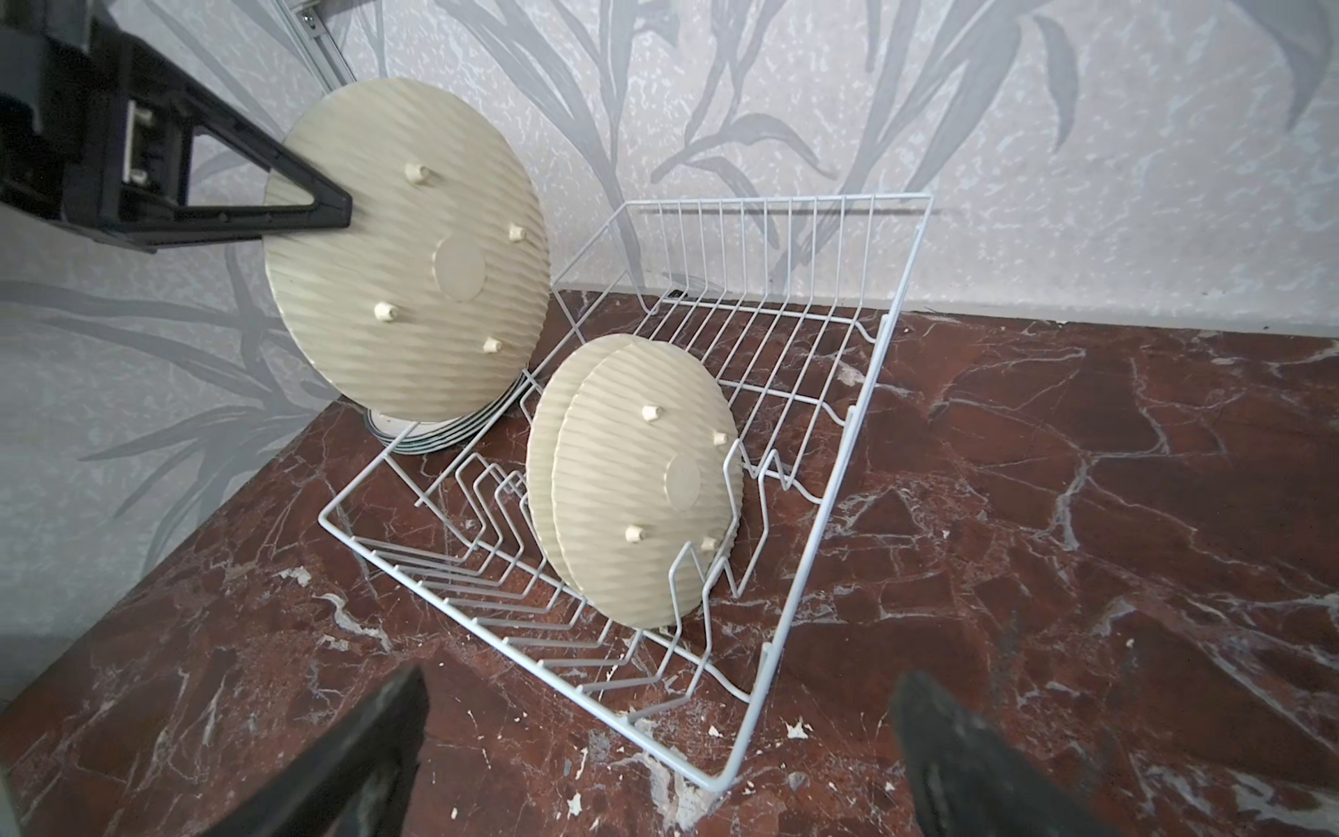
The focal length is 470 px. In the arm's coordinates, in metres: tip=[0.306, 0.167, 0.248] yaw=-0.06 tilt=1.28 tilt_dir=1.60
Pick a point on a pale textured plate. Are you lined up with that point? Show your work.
Pale textured plate: at (425, 254)
Spot straight below the gripper: below the picture
Gap right in the picture: about -0.128 m
Gap up in the picture: about 0.213 m
Picture right, in the arm's axes = (cos(yaw), sin(yaw)) = (cos(-0.06), sin(-0.06)) = (0.998, -0.060)
Picture up, in the arm's axes = (-sin(yaw), cos(yaw)) = (0.060, 0.998)
Move = gap right * picture right + gap up * picture up = -0.128 * (0.998, -0.060) + 0.213 * (0.060, 0.998) = (-0.115, 0.220) m
Target = tip + move = (0.306, 0.167) + (-0.115, 0.220) = (0.191, 0.387) m
Distance to move = sqrt((-0.115)^2 + 0.220^2) = 0.248 m
Lined up (within 0.02 m)? 0.248 >= 0.02, so no
